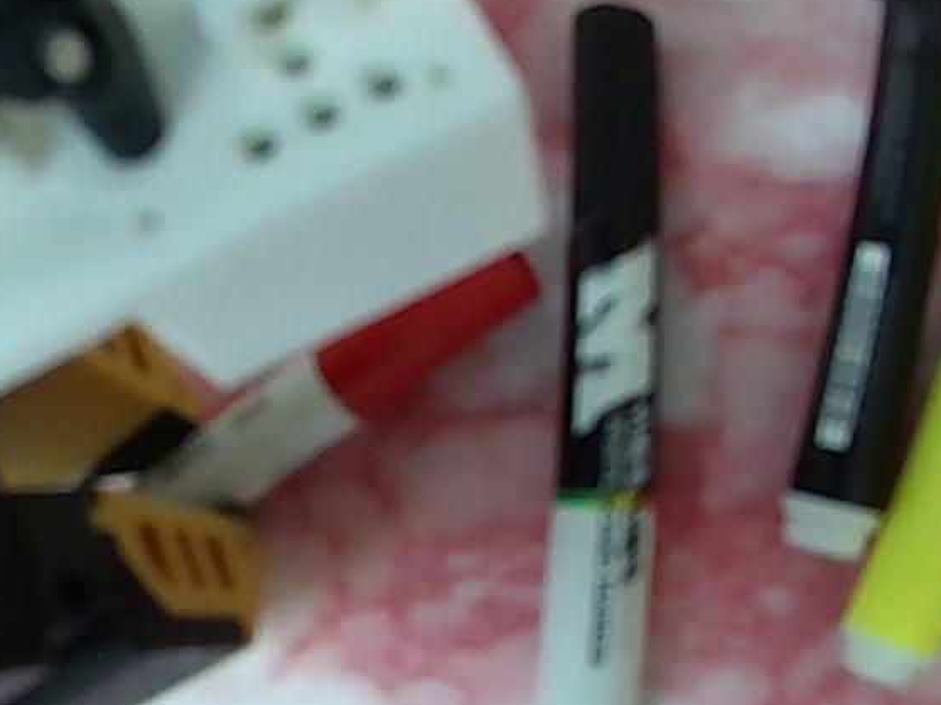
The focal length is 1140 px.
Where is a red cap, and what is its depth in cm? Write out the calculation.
Position in the image: (380, 363)
Edges: (331, 390), (538, 287)
Apparent span = √((538 − 331)² + (390 − 287)²) = 231 px
True span ≈ 3.8 cm
Distance from the camera = focal length × true span ÷ apparent span = 1140 × 3.8 ÷ 231 = 18.8 cm
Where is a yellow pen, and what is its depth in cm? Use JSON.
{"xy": [928, 548], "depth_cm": 14.1}
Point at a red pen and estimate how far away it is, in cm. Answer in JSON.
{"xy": [321, 398], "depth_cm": 18.9}
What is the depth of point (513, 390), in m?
0.190
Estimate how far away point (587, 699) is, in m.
0.159
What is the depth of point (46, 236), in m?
0.097
